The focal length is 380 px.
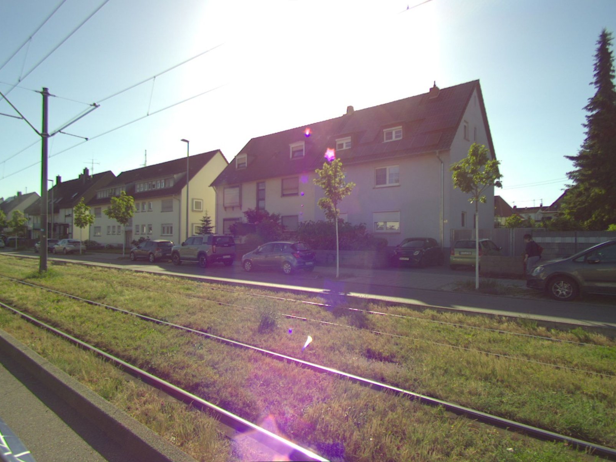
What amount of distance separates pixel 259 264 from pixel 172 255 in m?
7.37

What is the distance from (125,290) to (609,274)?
12.6 metres

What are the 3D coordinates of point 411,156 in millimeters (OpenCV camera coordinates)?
(6309, -4455, 23670)

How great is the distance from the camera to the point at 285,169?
1192 inches

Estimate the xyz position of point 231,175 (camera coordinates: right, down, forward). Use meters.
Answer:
(-7.13, -4.99, 35.29)

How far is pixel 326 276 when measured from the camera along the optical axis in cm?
1600

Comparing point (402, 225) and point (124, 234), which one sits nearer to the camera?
point (402, 225)

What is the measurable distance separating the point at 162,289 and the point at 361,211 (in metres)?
17.1

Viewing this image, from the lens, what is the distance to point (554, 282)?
34.6 ft

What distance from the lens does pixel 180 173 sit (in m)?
42.6

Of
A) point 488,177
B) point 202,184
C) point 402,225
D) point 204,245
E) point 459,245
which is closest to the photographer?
point 488,177

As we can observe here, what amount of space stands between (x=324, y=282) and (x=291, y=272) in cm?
305

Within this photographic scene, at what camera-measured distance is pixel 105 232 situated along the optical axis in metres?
51.8

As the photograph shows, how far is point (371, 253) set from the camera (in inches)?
753

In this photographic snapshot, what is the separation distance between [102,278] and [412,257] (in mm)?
13719

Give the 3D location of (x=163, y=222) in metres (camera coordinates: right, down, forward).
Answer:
(-16.23, -0.92, 42.50)

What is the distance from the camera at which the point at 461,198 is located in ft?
77.8

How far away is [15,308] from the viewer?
7.99m

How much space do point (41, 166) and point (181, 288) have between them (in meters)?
8.36

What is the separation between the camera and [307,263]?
17.2 meters

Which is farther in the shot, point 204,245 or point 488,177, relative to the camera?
point 204,245

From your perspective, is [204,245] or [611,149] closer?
[204,245]

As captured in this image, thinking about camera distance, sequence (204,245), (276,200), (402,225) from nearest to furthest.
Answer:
(204,245)
(402,225)
(276,200)
